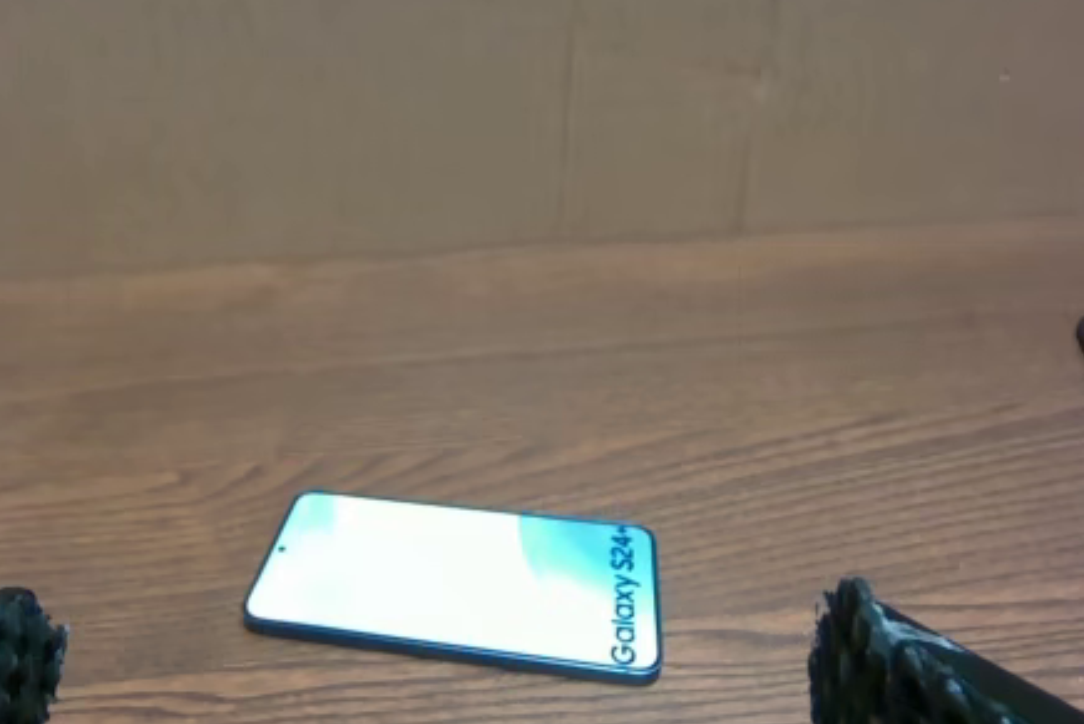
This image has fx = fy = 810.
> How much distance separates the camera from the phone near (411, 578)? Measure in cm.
31.6 centimetres
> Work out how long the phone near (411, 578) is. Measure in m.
0.156 metres
